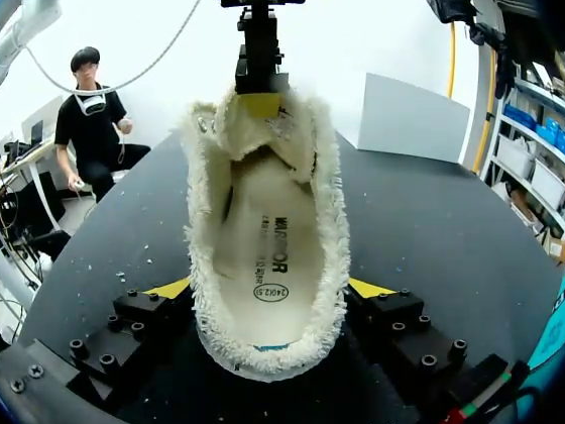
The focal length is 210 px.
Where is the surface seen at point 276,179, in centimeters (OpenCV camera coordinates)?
(-0.4, -2.4, 15.5)

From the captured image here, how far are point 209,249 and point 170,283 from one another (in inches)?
2.28

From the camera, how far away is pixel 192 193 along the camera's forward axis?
0.316 feet

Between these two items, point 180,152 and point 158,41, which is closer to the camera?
point 180,152

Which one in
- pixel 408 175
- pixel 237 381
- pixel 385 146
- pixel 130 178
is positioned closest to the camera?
pixel 237 381

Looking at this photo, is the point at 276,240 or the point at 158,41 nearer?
the point at 276,240

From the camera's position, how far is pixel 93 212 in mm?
177

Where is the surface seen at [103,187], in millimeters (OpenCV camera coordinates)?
(-929, -124, 816)

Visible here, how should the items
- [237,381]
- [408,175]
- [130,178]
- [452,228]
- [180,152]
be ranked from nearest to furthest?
1. [237,381]
2. [452,228]
3. [130,178]
4. [408,175]
5. [180,152]

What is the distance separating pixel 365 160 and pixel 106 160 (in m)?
1.33

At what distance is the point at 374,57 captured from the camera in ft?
3.86

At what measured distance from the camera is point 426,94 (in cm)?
28.6

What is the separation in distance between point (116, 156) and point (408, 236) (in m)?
1.41

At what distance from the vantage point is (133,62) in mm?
967

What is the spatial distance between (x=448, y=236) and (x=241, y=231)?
0.20 meters

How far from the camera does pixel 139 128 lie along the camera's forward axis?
1282 millimetres

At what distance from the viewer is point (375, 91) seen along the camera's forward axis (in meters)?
0.29

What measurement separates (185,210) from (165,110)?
1491 millimetres

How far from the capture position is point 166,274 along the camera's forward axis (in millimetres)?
128

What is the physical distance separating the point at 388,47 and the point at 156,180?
1799mm

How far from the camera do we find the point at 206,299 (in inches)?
3.00

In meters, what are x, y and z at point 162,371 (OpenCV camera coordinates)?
(-0.061, 0.085, 0.076)

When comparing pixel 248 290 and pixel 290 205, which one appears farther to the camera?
pixel 290 205
